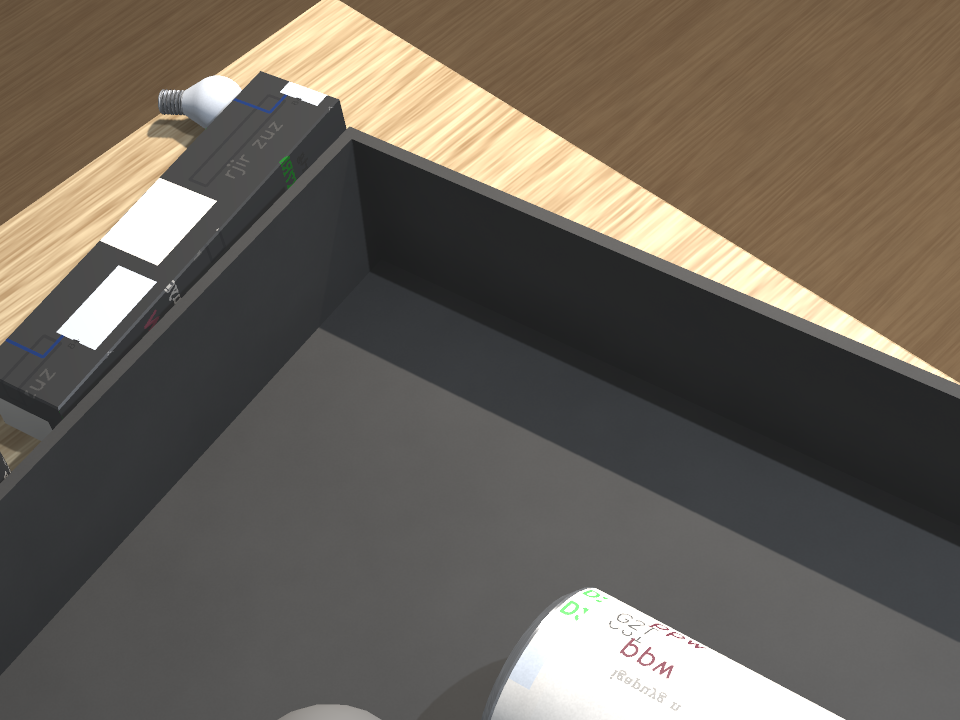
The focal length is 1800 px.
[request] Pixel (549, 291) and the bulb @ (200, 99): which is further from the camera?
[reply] The bulb @ (200, 99) is more distant.
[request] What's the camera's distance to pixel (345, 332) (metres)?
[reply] It's roughly 0.751 meters from the lens.
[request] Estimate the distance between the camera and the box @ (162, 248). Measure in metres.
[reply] The depth is 0.747 meters.
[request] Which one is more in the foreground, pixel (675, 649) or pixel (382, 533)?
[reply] The closer one is pixel (675, 649).
